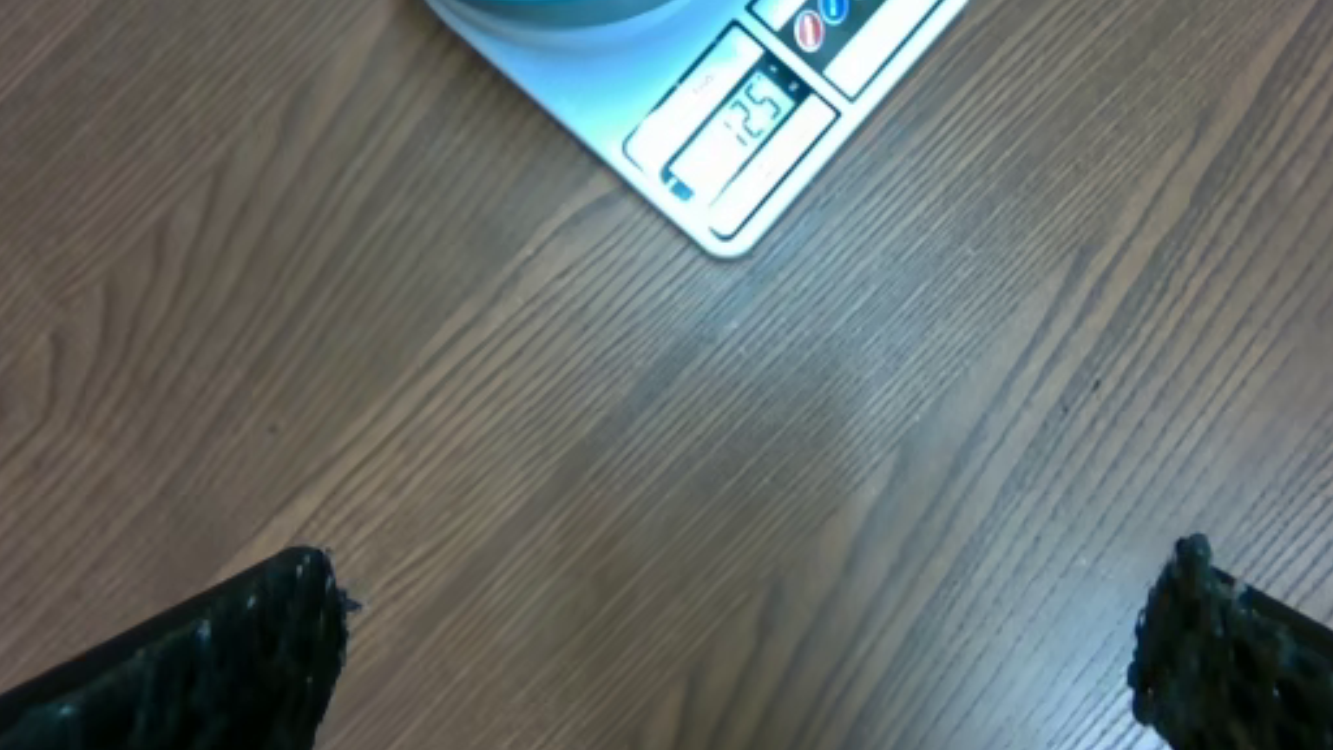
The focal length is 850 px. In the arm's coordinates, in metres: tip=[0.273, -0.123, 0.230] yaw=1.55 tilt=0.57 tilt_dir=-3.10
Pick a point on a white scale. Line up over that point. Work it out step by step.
White scale: at (714, 92)
Where the gripper would land: (777, 457)
Gap right in the picture ~ -0.025 m
Gap up in the picture ~ 0.139 m
Picture right, in the arm's axes = (cos(yaw), sin(yaw)) = (cos(1.55), sin(1.55)) = (0.021, 1.000)
Picture up, in the arm's axes = (-sin(yaw), cos(yaw)) = (-1.000, 0.021)
Move = gap right * picture right + gap up * picture up = -0.025 * (0.021, 1.000) + 0.139 * (-1.000, 0.021) = (-0.140, -0.022) m
Target = tip + move = (0.273, -0.123) + (-0.140, -0.022) = (0.133, -0.145) m
Length of the move = sqrt((-0.140)**2 + (-0.022)**2) = 0.142 m
Already lined up (within 0.02 m)? 0.142 >= 0.02, so no
